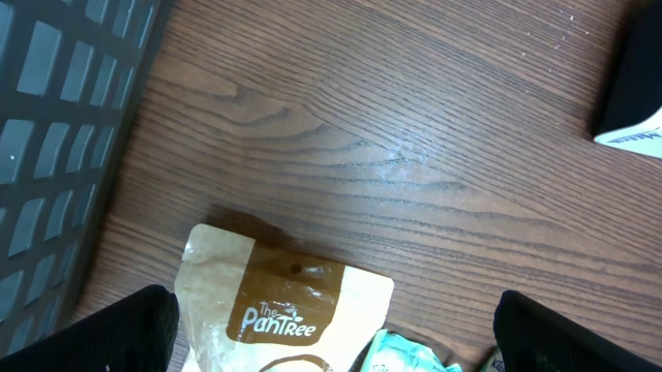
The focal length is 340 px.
Prompt: Is the brown snack pouch further left than the gripper is? Reply YES or NO.
Response: YES

Prompt: how far do I still have to push forward to be even with the brown snack pouch
Report lengths in centimeters.
Response: 9.7 cm

